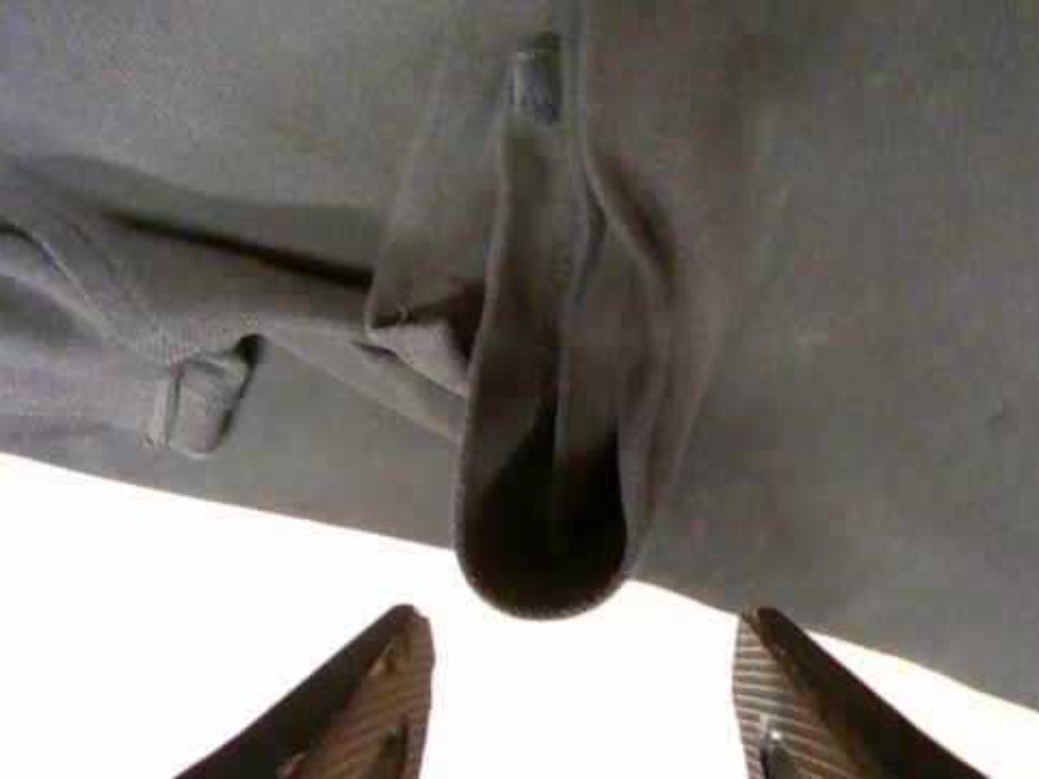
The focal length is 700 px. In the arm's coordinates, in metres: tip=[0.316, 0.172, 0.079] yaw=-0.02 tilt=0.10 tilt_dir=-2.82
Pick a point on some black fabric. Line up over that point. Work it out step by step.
Black fabric: at (814, 310)
Spot straight below the gripper: (611, 405)
Gap right in the picture: about 0.042 m
Gap up in the picture: about 0.024 m
Picture right, in the arm's axes = (cos(yaw), sin(yaw)) = (cos(-0.02), sin(-0.02)) = (1.000, -0.020)
Picture up, in the arm's axes = (-sin(yaw), cos(yaw)) = (0.020, 1.000)
Move = gap right * picture right + gap up * picture up = 0.042 * (1.000, -0.020) + 0.024 * (0.020, 1.000) = (0.042, 0.023) m
Goal = tip + move = (0.316, 0.172) + (0.042, 0.023) = (0.358, 0.195) m
Distance to move = sqrt(0.042^2 + 0.023^2) = 0.048 m
Lined up to begin with (within 0.02 m)? 0.048 >= 0.02, so no
